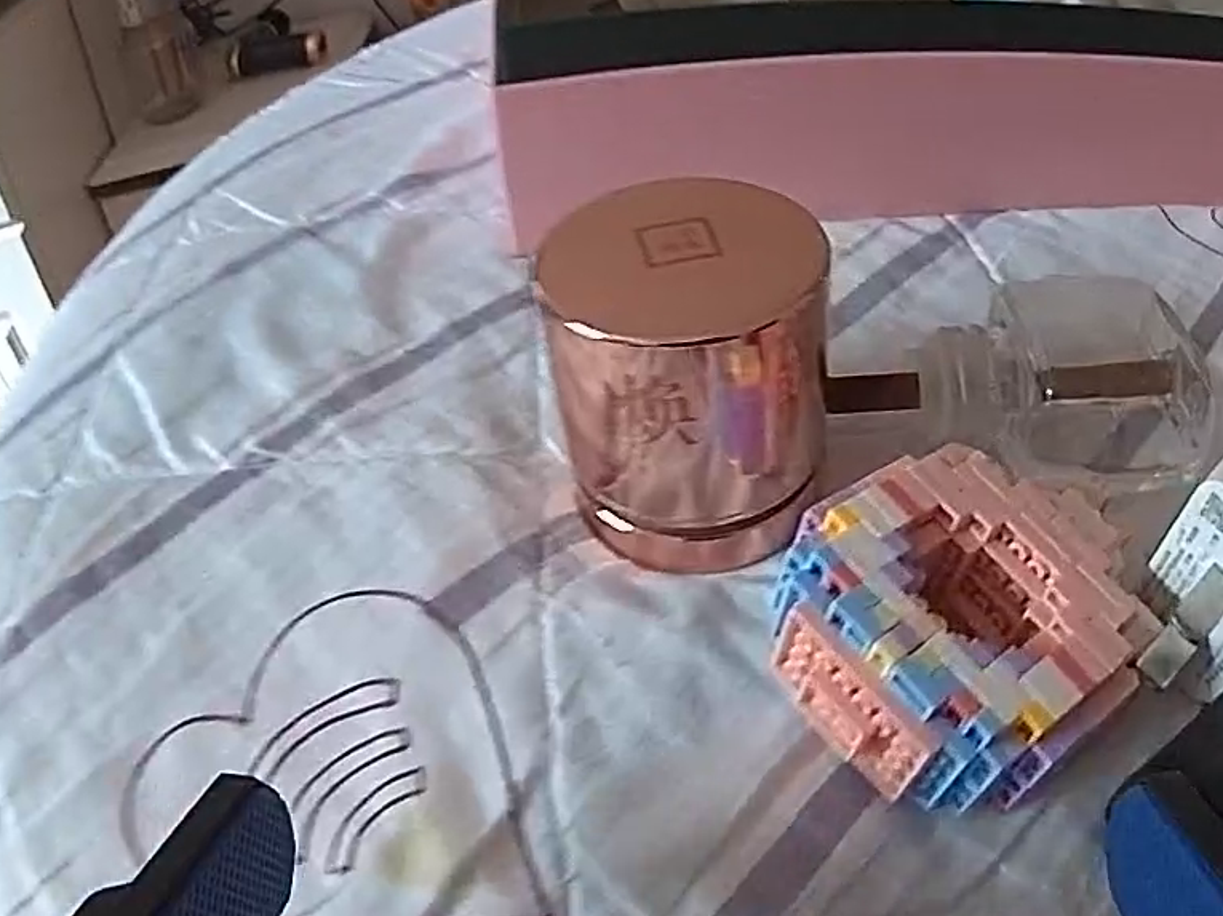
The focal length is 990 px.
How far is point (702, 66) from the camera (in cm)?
21.1
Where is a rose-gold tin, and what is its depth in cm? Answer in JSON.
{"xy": [683, 299], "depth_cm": 14.1}
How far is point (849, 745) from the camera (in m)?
0.131
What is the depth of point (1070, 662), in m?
0.127
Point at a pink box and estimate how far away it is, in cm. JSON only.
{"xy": [860, 98], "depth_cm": 22.2}
